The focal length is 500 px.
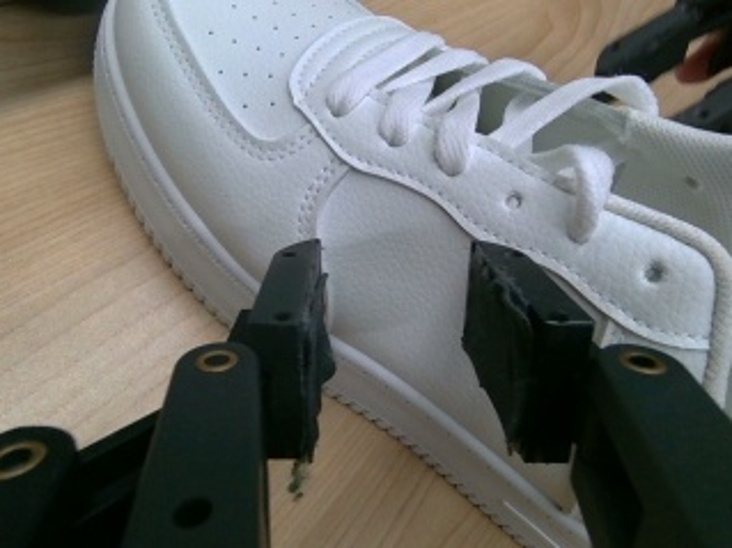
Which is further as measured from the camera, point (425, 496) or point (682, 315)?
point (425, 496)

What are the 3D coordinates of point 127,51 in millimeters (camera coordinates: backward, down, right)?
(-140, -64, -69)

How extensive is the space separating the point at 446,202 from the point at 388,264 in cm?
2.1

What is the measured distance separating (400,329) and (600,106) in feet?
0.25

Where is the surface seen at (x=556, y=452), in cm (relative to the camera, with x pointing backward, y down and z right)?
(-8.2, 2.9, 3.1)

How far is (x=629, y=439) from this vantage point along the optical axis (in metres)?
0.06

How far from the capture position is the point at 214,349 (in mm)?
73

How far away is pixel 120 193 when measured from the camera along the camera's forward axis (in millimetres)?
163

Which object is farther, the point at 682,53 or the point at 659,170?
the point at 682,53

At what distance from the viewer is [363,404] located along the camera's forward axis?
0.16m

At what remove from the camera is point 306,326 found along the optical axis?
0.08m

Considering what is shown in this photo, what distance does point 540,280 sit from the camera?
0.276 feet

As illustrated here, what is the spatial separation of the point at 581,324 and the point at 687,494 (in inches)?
1.05

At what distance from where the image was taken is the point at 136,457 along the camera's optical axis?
66 mm

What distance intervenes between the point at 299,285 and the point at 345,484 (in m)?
0.09

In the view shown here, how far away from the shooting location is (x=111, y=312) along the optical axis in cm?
14.6

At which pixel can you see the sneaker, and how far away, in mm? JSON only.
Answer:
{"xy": [411, 216], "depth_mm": 122}

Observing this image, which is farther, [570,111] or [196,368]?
[570,111]
